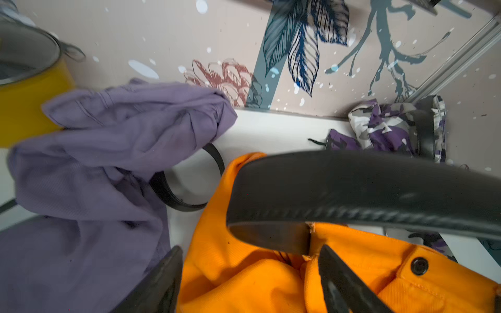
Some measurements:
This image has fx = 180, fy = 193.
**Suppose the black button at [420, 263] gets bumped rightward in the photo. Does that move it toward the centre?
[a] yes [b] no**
b

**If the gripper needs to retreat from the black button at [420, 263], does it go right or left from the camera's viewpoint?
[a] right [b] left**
b

